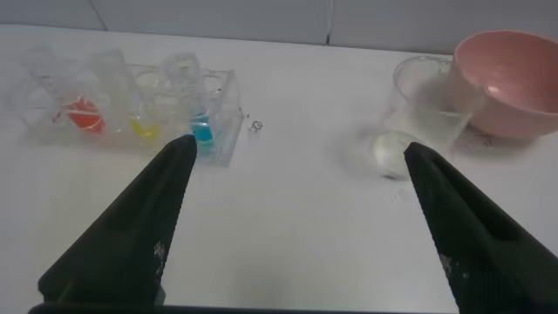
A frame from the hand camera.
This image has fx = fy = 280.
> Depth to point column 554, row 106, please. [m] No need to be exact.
about 0.33 m
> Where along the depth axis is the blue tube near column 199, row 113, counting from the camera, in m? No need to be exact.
about 0.29 m
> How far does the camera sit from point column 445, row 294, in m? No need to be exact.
about 0.24 m
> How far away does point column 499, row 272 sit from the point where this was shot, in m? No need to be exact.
about 0.07 m
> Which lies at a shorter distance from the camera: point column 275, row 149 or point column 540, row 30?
point column 275, row 149
